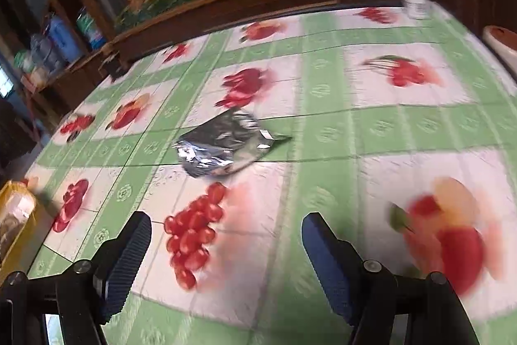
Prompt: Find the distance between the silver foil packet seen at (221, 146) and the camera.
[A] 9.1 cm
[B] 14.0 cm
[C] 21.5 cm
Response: C

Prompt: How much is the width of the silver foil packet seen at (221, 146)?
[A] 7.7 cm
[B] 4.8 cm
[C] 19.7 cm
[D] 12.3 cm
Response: A

